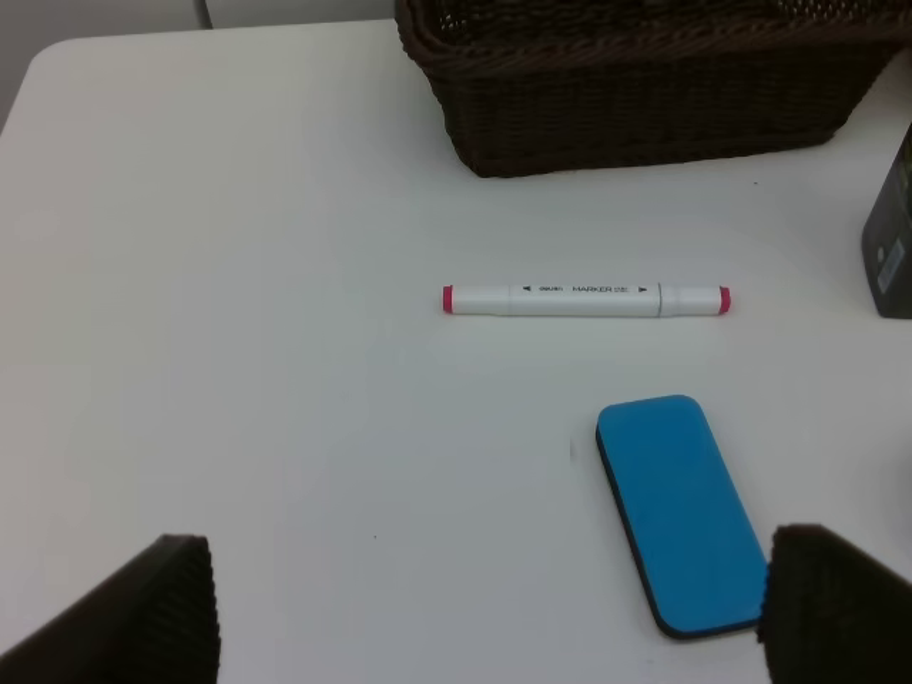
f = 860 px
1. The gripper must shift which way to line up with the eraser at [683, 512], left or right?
right
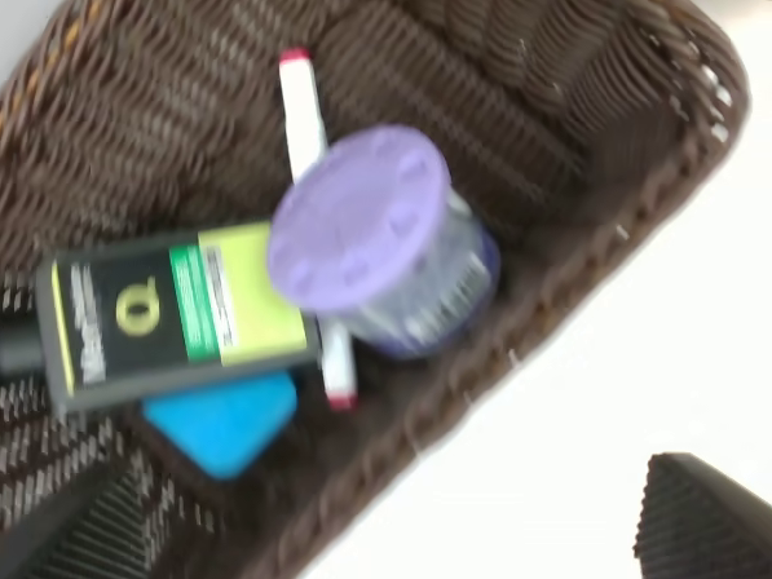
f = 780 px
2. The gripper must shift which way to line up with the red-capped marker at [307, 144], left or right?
left
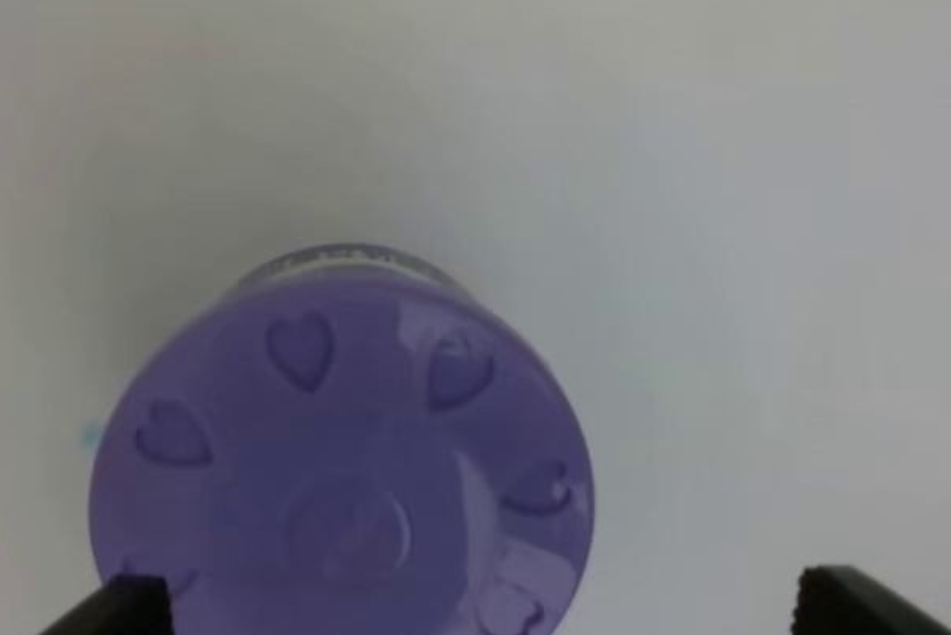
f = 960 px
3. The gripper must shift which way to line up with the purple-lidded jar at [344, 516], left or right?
left
